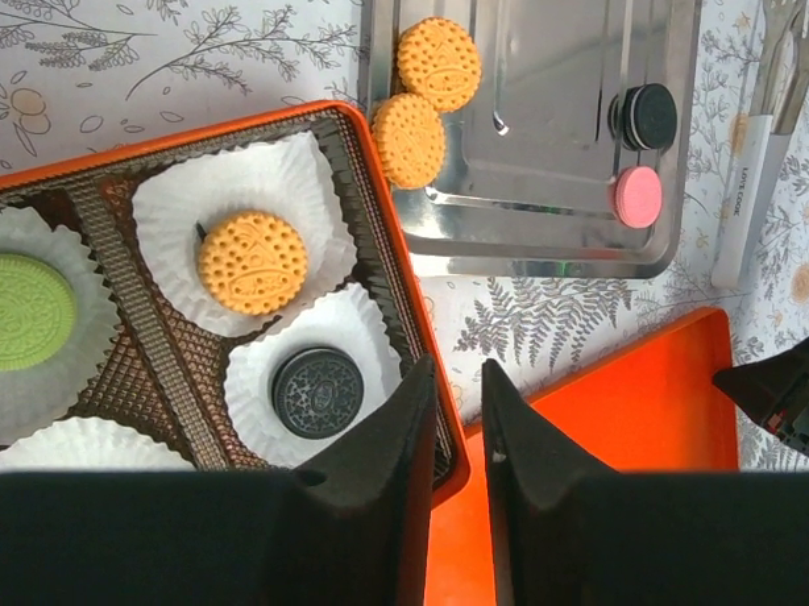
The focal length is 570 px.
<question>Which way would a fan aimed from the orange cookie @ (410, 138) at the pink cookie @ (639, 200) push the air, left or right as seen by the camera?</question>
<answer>right</answer>
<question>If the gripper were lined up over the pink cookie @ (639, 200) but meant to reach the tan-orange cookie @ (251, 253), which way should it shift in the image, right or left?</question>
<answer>left</answer>
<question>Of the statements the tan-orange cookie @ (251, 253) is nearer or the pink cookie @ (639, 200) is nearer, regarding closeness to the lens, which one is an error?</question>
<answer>the pink cookie is nearer</answer>
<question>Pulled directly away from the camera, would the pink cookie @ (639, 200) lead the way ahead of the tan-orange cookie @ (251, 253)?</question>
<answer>yes</answer>
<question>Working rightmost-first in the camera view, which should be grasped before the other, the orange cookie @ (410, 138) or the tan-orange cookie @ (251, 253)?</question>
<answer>the orange cookie</answer>
